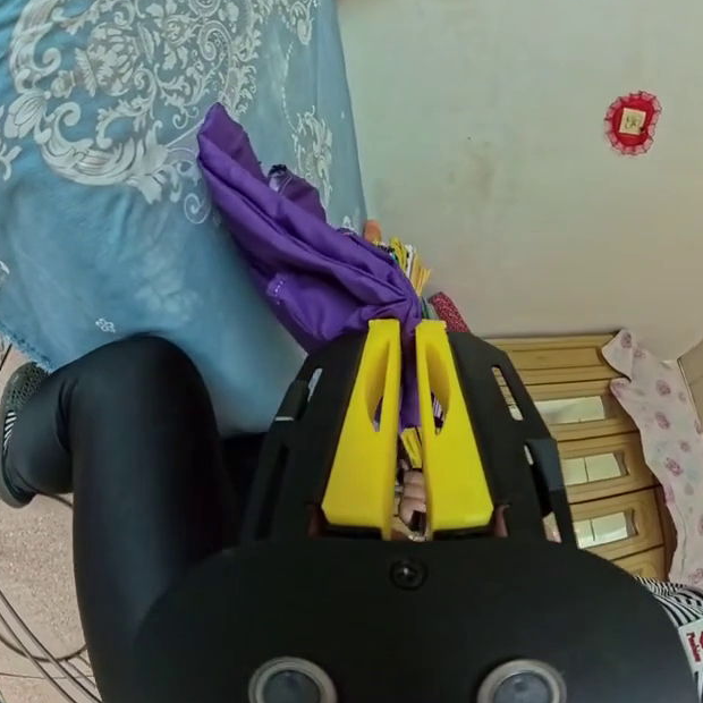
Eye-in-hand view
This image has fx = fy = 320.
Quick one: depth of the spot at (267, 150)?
39.9 centimetres
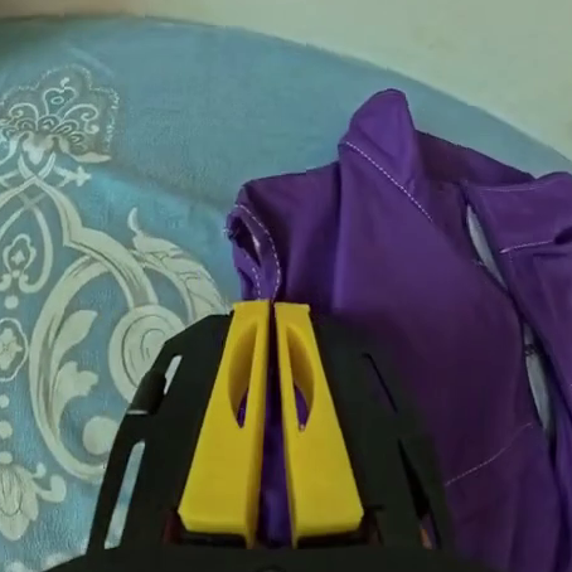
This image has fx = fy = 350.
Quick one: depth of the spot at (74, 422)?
12.9 centimetres
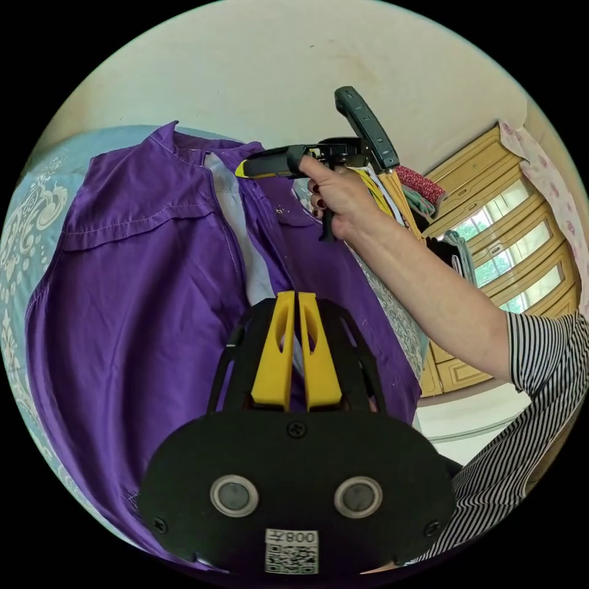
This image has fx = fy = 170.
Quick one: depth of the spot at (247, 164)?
17.8 centimetres
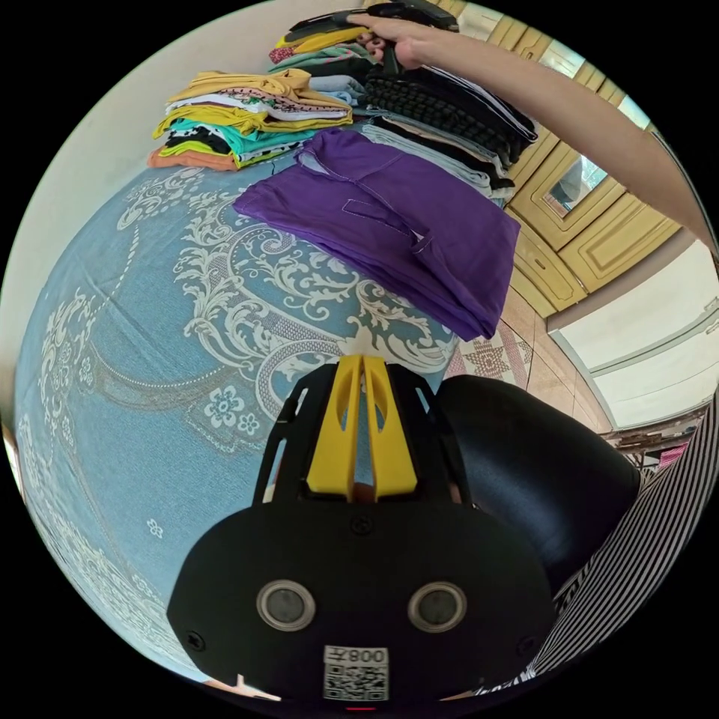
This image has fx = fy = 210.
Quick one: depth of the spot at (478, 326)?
16.4 centimetres
